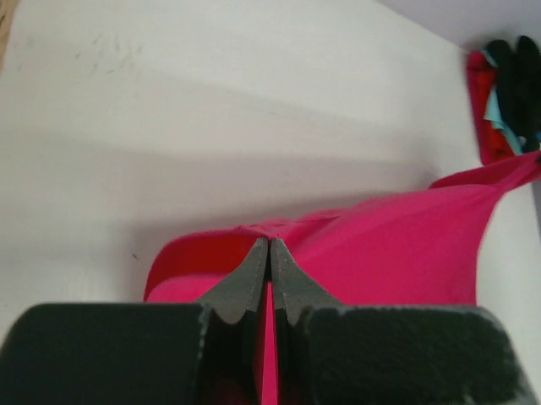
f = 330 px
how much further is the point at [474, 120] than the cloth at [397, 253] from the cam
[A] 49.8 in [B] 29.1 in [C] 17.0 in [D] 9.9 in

D

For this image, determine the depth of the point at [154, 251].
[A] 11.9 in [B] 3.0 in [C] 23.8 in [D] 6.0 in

A

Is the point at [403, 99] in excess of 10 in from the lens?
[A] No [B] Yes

B

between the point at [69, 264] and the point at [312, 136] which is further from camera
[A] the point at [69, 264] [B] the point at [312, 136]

B

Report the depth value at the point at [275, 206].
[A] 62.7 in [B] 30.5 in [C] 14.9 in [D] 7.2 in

C

